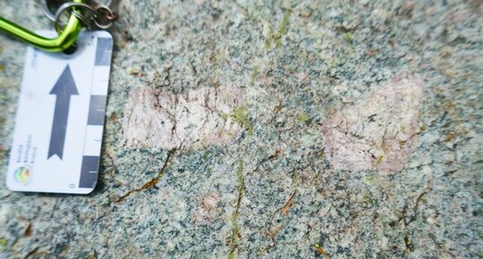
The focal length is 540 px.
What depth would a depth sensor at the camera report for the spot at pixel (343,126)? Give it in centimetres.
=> Around 17.1 centimetres
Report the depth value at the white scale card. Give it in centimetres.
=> Around 17.6 centimetres
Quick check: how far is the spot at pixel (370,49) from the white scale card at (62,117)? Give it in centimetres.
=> Around 10.2 centimetres
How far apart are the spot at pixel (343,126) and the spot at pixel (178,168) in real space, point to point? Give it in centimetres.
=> Around 5.4 centimetres
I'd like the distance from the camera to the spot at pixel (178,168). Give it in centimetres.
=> Around 17.2 centimetres
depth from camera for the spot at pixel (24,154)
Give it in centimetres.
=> Around 17.4 centimetres
